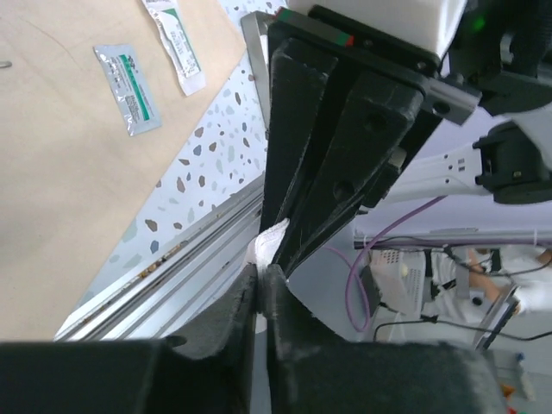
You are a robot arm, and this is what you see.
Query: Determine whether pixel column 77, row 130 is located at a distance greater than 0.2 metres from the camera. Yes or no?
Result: yes
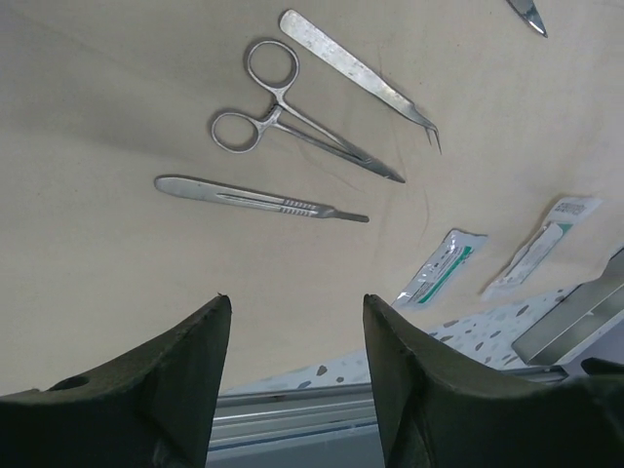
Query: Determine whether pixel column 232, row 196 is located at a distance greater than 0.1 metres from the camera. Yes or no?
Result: yes
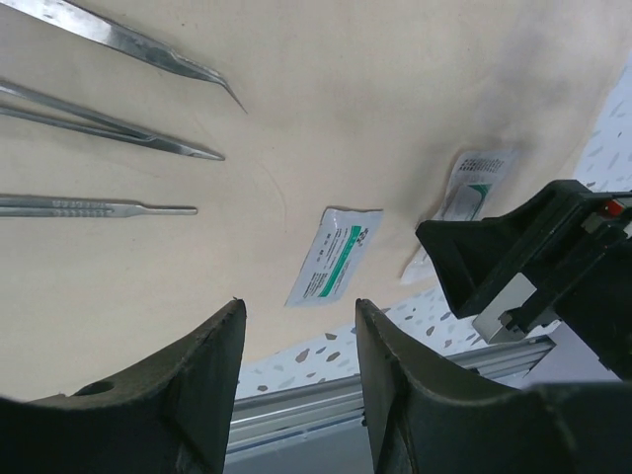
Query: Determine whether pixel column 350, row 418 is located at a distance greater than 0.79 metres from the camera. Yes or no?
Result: no
